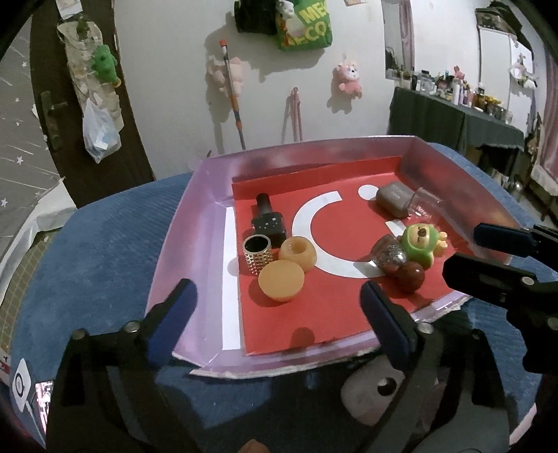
Question: Please tell me the depth of the surface at x=326, y=333 as seen from the camera. Answer in cm.
Answer: It's about 14.6 cm away.

Question: Measure how far the surface at x=432, y=144 and the surface at x=276, y=282 are from each other. Answer in cm.
Answer: It comes to 53.3 cm.

Question: Depth of the surface at x=319, y=183 from the viewer? Answer in cm.
Answer: About 28.8 cm from the camera.

